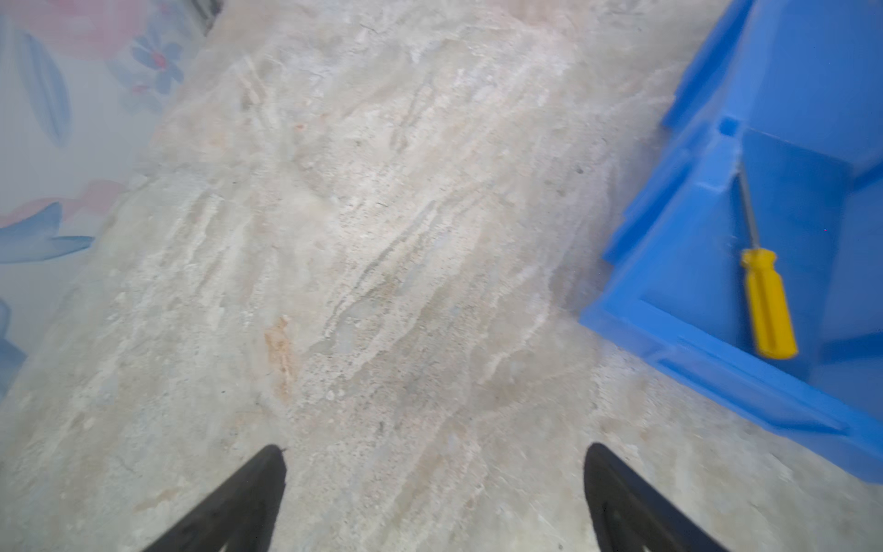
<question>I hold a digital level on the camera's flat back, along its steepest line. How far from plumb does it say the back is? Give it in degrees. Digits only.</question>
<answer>68</answer>
